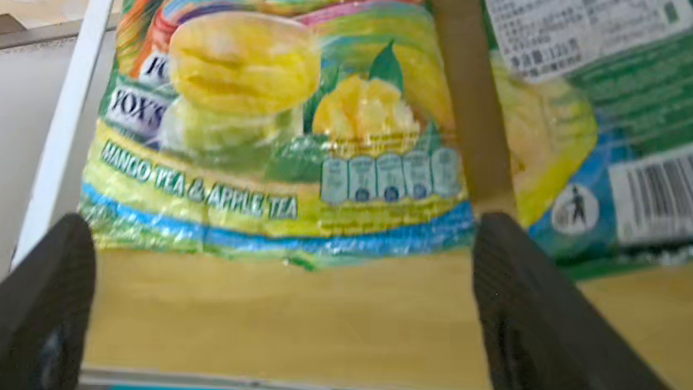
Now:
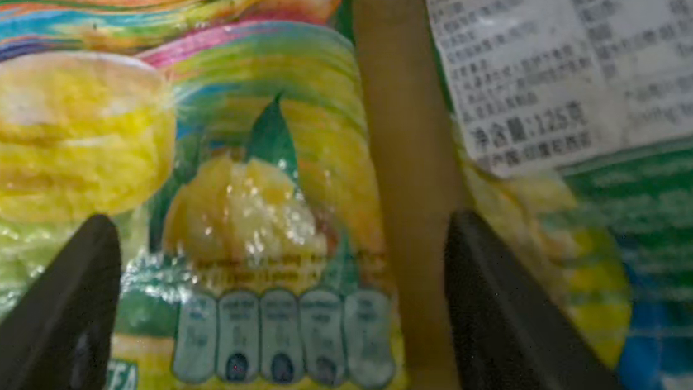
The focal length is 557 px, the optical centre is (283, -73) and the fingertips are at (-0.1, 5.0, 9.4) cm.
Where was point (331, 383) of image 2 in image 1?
[423, 197]
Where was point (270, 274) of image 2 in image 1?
[383, 145]
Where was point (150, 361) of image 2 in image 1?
[305, 194]
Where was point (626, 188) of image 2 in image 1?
[600, 78]
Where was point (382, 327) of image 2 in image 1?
[454, 166]
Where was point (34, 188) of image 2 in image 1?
[228, 92]
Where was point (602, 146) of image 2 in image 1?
[588, 60]
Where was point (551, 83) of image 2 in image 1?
[559, 30]
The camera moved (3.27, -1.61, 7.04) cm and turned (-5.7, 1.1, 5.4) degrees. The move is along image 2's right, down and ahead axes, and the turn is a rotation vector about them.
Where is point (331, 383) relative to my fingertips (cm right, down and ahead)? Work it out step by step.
In image 1: (423, 197)
Lens distortion: small
With the camera's turn undone = (423, 197) rotated by (5.7, -1.1, -5.4) degrees = (427, 117)
Parallax in y = 117 - 383 = -266 px
Pixels from centre = 117 - (-73) = 190 px
Depth = (focal length × move down - pixels from centre × move ahead) / parallax = (557 × (-1.61) - 190 × 7.04) / (-266) = (-896.77 - 1337.6) / (-266) = -2234.37 / (-266) = 8.4 cm
Right of the camera ≈ 0.7 cm
Down from the camera ≈ 6.5 cm
From the fingertips = (right, down, depth) - fingertips = (0.7, 6.5, 8.4) - (-0.1, 5.0, 9.4) = (0.8, 1.5, -1.0) cm
Between the fingers? yes
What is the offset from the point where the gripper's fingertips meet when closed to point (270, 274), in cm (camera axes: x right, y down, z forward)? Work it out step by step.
In image 1: (383, 145)
Lens distortion: small
With the camera's turn undone = (383, 145) rotated by (5.7, -1.1, -5.4) degrees = (386, 73)
Parallax in y = 73 - 274 = -201 px
Pixels from centre = 73 - (-73) = 146 px
Depth = (focal length × move down - pixels from centre × move ahead) / parallax = (557 × (-1.61) - 146 × 7.04) / (-201) = (-896.77 - 1027.84) / (-201) = -1924.61 / (-201) = 9.6 cm
Right of the camera ≈ -0.2 cm
Down from the camera ≈ 5.6 cm
From the fingertips = (right, down, depth) - fingertips = (-0.2, 5.6, 9.6) - (-0.1, 5.0, 9.4) = (-0.1, 0.6, 0.2) cm
Between the fingers? yes
